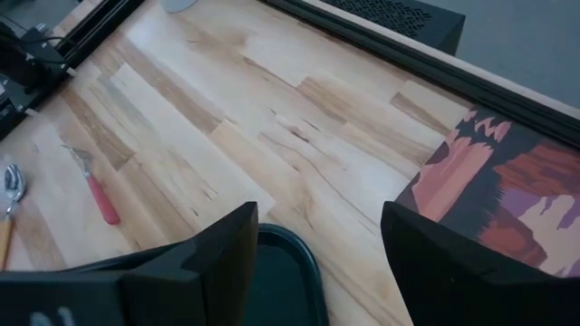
What forward distance along the gripper's axis separates the fingertips from the pink-handled fork at <95, 192>? Tell me briefly.
About 29.8 centimeters along the axis.
The reddish-brown picture card at <507, 189>: how far in front of the fingers, along the direction the hand points? Tell me briefly.
16.5 centimeters along the approach axis.
Does reaching the reddish-brown picture card at <507, 189> mean moving the hand left or right? Tell me briefly.
The answer is right.
Relative to the TCP, is the pink-handled fork at <95, 192> off to the right?
no
